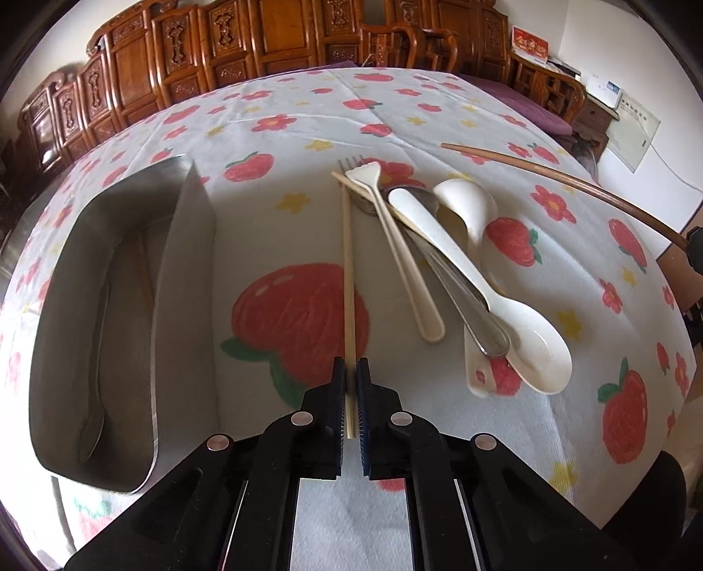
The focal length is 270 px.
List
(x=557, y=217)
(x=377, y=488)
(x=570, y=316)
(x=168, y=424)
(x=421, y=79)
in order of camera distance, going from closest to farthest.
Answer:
(x=168, y=424) < (x=377, y=488) < (x=570, y=316) < (x=557, y=217) < (x=421, y=79)

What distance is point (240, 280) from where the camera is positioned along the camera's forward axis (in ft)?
0.517

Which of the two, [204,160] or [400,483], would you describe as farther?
[204,160]

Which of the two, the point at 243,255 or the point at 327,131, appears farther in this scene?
the point at 327,131

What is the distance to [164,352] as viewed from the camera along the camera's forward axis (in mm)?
84

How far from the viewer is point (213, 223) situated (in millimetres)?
176

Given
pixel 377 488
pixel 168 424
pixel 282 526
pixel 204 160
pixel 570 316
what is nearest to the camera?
pixel 282 526

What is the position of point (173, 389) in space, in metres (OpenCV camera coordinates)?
(-0.067, 0.035, 0.083)

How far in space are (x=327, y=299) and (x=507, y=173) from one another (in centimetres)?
23.0

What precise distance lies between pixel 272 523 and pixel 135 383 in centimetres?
14.0

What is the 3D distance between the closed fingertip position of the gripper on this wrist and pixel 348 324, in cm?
2.4

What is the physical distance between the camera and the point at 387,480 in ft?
0.343

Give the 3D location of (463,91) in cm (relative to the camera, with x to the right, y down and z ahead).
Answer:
(22.4, -41.1, 38.3)

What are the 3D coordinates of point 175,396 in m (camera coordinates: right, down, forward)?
(-0.067, 0.037, 0.082)

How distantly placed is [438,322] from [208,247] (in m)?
0.150

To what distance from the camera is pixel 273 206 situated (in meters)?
0.191

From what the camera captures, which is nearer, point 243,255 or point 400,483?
point 400,483

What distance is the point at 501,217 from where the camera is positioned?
18.9 cm

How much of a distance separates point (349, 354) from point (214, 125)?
1.214 ft

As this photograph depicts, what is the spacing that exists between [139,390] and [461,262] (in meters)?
0.206

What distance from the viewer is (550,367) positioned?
111mm

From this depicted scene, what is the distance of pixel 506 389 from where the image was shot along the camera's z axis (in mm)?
123

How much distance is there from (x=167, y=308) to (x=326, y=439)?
81 mm

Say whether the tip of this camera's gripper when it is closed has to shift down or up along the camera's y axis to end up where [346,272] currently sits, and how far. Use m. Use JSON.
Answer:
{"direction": "up", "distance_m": 0.050}

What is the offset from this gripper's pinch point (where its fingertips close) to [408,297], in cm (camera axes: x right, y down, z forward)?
(3.3, -3.6, 2.1)

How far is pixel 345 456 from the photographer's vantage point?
0.110 m

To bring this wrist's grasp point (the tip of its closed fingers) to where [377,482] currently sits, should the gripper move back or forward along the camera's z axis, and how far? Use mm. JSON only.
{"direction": "back", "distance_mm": 27}
